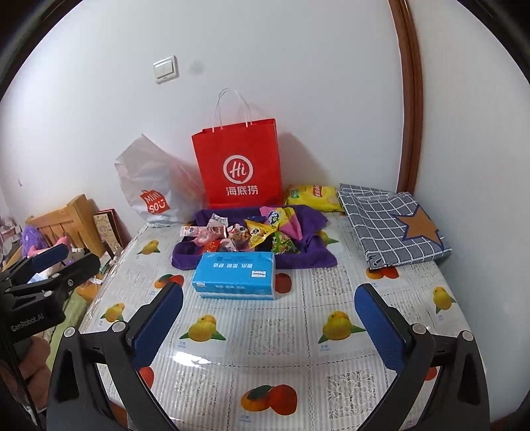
Input: Where in the image can you see a purple cloth? If it isn't there, say NOT_FOUND.
Output: (315, 229)
Input: Where in the image do you see a red paper bag, and how far from the camera (in cm)? If it isn't there, say NOT_FOUND.
Output: (238, 162), 52.5cm
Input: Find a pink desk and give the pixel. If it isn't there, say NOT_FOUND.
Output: NOT_FOUND
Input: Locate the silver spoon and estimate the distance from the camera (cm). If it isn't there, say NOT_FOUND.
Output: NOT_FOUND
Input: Give the pixel coordinates of the white plastic bag. If it isn't there, say NOT_FOUND.
Output: (149, 186)
